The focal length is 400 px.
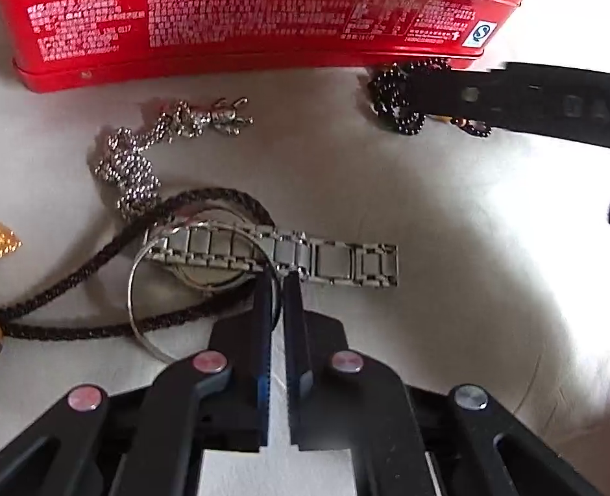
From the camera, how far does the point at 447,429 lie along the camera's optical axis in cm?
7.1

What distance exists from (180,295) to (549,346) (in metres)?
0.168

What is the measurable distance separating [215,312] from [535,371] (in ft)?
0.475

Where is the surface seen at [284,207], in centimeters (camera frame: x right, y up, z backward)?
(-0.8, 1.5, -14.8)

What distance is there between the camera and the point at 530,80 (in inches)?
3.85

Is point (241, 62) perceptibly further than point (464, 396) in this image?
Yes

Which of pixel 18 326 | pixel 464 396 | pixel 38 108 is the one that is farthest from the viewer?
pixel 38 108

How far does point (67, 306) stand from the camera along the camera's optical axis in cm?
11.6

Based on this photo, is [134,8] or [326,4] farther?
[326,4]

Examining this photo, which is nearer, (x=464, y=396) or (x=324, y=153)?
(x=464, y=396)

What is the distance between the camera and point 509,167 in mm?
191

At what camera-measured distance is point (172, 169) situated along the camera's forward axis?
0.459 feet

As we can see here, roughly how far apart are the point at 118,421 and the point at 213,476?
2.38 inches

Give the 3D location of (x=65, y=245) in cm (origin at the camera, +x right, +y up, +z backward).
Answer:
(-8.3, -0.2, -12.1)

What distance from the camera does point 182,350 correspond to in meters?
0.123

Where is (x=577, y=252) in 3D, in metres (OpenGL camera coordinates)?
(0.155, -0.009, -0.189)

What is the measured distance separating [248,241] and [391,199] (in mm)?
65

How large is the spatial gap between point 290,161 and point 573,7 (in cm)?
43.4

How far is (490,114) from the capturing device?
124 millimetres

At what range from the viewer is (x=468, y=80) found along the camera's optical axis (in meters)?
0.126

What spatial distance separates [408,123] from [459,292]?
0.080 meters

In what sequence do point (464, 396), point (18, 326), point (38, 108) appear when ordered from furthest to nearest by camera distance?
point (38, 108) > point (18, 326) > point (464, 396)

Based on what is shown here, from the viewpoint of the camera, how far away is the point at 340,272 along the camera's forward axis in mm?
143
